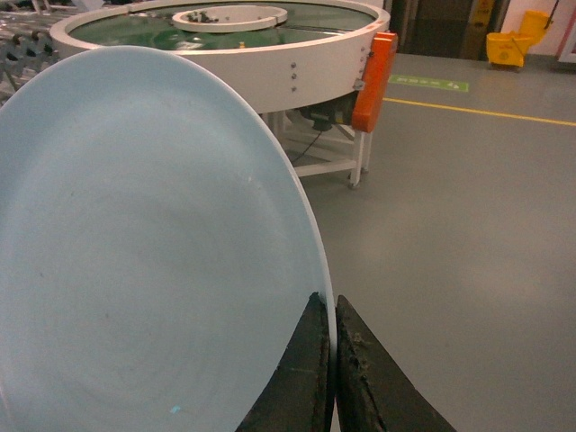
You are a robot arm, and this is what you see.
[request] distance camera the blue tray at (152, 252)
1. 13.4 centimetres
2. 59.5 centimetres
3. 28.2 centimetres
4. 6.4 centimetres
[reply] 1
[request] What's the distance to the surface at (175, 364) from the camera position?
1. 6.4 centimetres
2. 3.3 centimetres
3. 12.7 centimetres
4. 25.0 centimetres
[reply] 3
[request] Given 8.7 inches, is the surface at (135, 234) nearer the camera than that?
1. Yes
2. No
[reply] 1
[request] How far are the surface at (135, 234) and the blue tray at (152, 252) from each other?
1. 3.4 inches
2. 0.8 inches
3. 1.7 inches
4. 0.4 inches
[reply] 4
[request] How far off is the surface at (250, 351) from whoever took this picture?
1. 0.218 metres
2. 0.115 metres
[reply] 2
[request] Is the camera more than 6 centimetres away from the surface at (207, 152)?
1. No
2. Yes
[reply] 2
